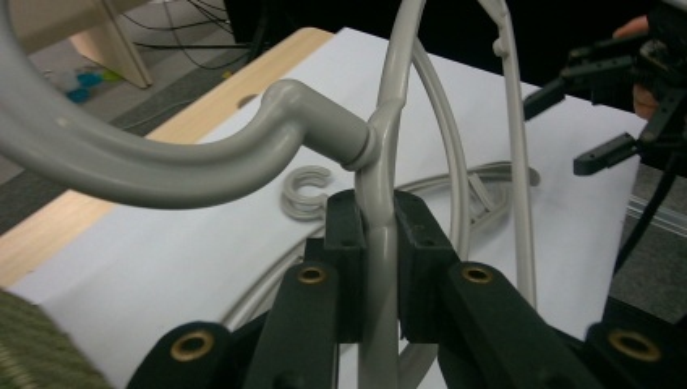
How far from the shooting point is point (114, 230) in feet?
1.27

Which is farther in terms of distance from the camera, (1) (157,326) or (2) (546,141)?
(2) (546,141)

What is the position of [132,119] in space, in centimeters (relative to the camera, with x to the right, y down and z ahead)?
(-85.3, -30.5, 140.7)

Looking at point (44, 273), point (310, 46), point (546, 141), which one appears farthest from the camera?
point (310, 46)

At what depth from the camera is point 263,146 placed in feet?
0.21

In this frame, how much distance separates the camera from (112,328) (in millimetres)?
324

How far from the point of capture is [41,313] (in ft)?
1.05

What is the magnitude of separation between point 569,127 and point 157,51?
1.81 m

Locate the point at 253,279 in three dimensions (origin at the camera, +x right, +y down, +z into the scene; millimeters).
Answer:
(-91, 85, 353)

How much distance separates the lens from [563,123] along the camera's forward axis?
1.564 feet

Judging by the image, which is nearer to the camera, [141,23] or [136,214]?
[136,214]

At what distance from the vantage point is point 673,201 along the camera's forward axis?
109.2cm

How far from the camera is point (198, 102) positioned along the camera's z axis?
54.1cm

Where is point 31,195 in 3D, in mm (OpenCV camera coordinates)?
(-1130, 2, 1262)

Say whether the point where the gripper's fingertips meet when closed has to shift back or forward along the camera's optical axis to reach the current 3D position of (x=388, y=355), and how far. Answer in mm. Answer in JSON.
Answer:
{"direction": "back", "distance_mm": 30}

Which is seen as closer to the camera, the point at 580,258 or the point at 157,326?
the point at 157,326

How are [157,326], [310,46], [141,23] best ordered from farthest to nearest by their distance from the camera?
[141,23] > [310,46] > [157,326]

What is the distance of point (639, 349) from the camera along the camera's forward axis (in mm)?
55

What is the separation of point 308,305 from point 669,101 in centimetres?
32.6

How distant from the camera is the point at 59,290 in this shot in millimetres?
347

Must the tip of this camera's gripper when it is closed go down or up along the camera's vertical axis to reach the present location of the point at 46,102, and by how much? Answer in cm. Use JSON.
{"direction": "up", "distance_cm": 2.1}

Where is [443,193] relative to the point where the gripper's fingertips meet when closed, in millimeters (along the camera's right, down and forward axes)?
(107, -9, 300)

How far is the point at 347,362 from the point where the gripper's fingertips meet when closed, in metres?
0.23

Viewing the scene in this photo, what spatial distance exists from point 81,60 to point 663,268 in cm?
242.7

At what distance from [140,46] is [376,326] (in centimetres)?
205.5

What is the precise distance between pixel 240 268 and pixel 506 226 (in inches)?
11.34

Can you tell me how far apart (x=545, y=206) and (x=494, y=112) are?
158mm
